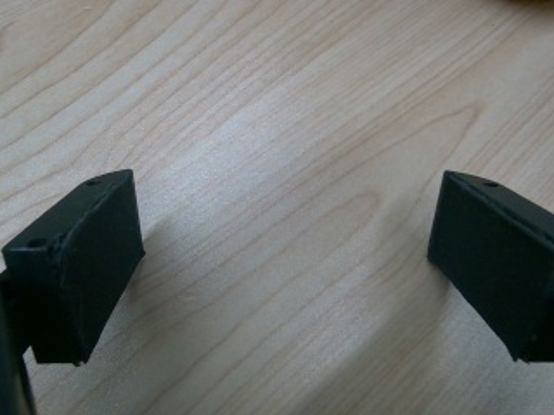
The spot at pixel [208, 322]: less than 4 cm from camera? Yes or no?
No
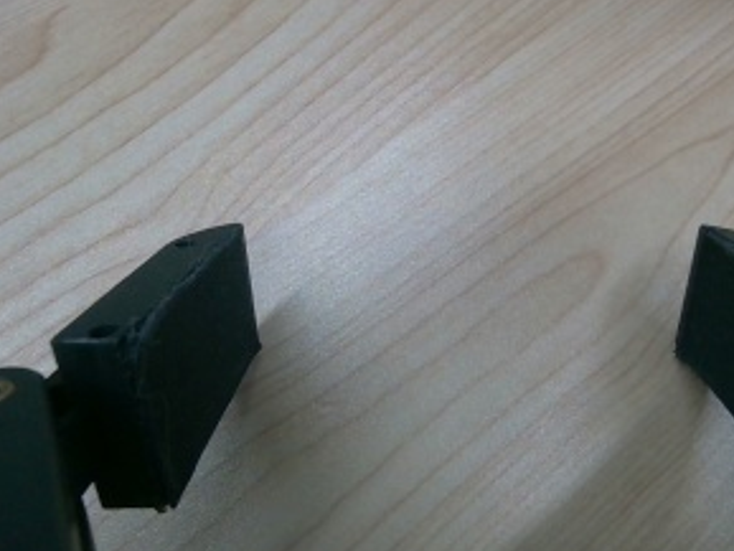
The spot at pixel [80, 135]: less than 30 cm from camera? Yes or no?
Yes
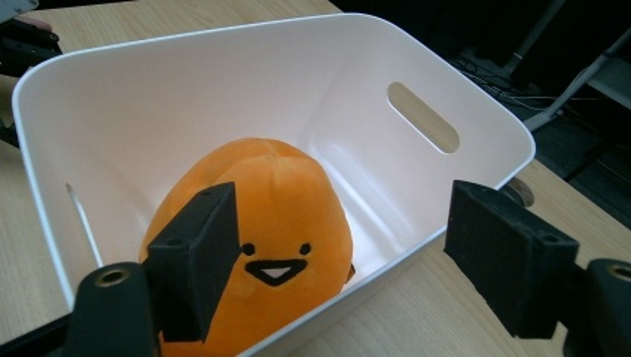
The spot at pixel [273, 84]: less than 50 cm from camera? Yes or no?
Yes
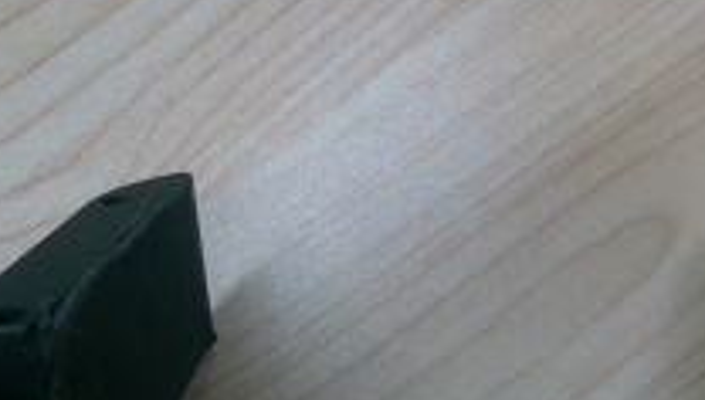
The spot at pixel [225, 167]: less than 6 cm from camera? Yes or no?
No
